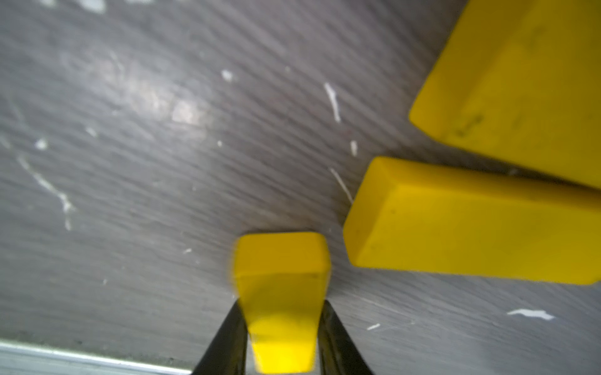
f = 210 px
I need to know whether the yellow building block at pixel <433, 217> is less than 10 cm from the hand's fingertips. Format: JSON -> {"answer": true}
